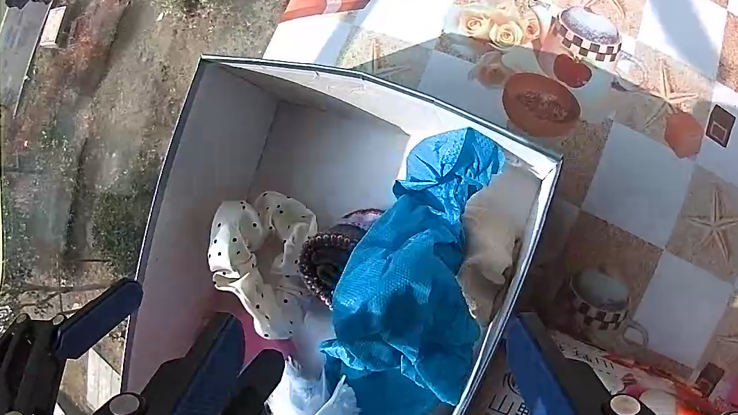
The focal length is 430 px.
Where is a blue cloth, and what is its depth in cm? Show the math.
Pixel: (406, 330)
Edge pixels: (344, 267), (463, 297)
Size in the image = √((463 − 344)² + (297 − 267)²) = 123 px
True size ≈ 6.0 cm
Distance from the camera = focal length × true size ÷ size in the image = 430 × 6.0 ÷ 123 = 21.0 cm
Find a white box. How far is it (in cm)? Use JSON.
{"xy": [322, 135], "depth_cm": 30.1}
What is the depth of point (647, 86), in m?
0.234
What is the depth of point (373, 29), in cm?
29.4
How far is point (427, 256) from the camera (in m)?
0.196
